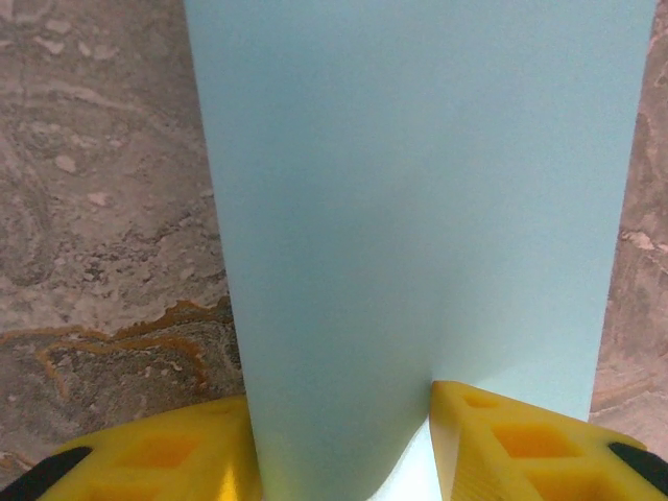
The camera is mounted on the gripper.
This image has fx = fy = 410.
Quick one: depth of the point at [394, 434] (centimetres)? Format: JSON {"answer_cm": 8.9}
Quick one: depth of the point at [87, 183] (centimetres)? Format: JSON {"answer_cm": 6.6}
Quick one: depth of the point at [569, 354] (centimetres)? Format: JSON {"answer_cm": 10.2}
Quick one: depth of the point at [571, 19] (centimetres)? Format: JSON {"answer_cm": 7.4}
